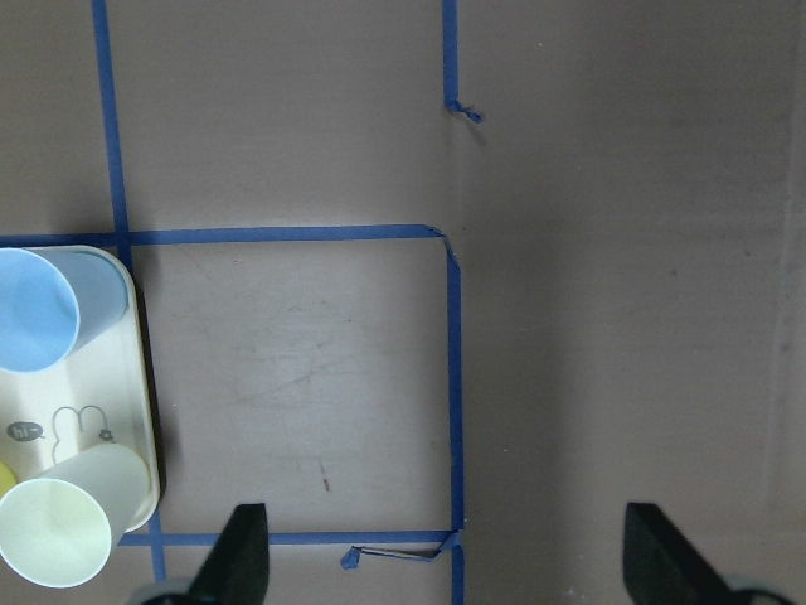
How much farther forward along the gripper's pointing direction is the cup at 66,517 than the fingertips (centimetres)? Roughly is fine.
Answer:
Estimated 26 cm.
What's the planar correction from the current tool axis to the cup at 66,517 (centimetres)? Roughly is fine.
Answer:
It's 27 cm left and 13 cm down.
